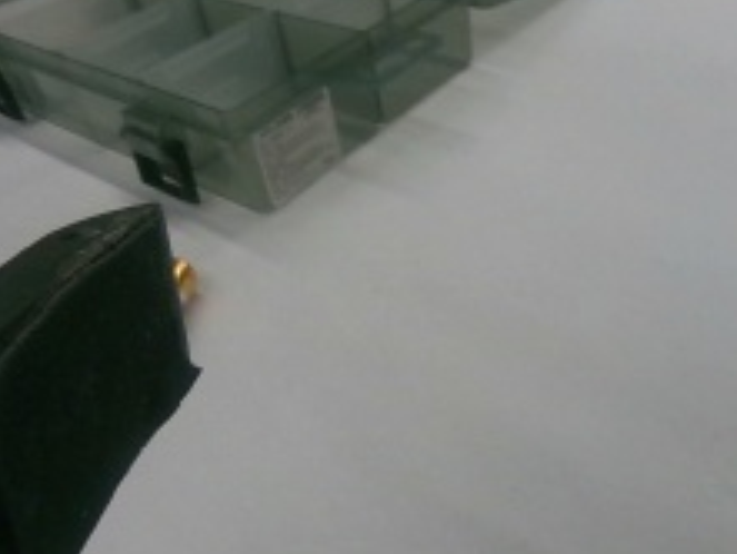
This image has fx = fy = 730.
What is the depth value of point column 635, row 181, in m? Roughly is fine.
0.24 metres
What's the distance from my viewpoint to point column 131, row 68, in m? Roughly is fine.
0.30 metres
Which one is deeper in the image, point column 631, row 532 or point column 515, row 21?
Point column 515, row 21
How far is point column 485, row 398 from where the picture was taken, in m? Roughly is fine.
0.18 metres
Need depth of point column 721, row 478 from the camera. Give it in m. Roughly is fine.
0.15 metres
depth from camera for point column 271, row 388
Give it in m. Roughly is fine.
0.20 metres
How far apart, point to point, are point column 635, row 181 and point column 485, row 398, in m? Roughly is fine.
0.10 metres
